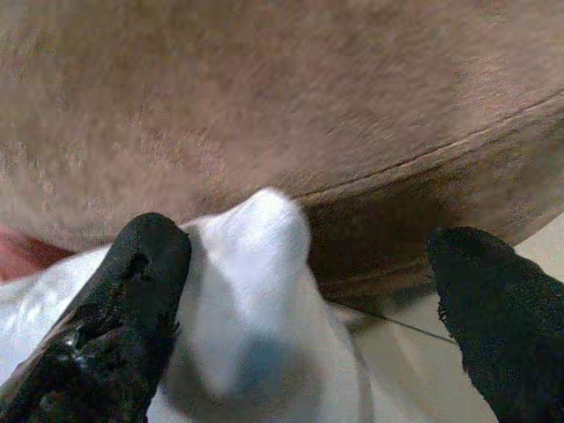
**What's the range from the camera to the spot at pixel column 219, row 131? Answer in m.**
About 0.119m.

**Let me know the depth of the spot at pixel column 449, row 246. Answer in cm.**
Looks like 9.3cm.

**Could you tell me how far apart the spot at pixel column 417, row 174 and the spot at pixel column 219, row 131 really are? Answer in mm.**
Straight line: 67mm.

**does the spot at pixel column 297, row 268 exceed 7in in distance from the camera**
nope

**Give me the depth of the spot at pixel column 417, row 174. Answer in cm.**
I'd estimate 11.8cm.

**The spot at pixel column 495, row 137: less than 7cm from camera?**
nope

